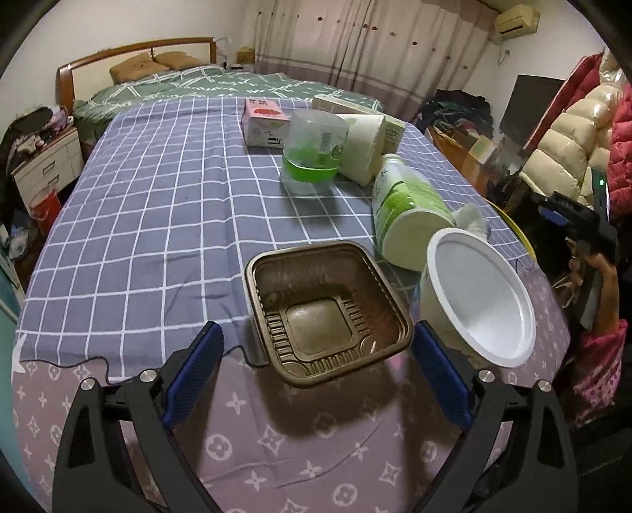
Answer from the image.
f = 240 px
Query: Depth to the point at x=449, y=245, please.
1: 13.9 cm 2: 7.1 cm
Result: 1: 13.9 cm
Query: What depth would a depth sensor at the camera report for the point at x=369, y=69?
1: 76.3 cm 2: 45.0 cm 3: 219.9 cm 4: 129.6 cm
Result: 3: 219.9 cm
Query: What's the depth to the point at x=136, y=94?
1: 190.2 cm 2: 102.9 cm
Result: 2: 102.9 cm
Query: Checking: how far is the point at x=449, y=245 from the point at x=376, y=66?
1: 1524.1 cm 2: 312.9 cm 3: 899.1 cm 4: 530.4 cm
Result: 2: 312.9 cm
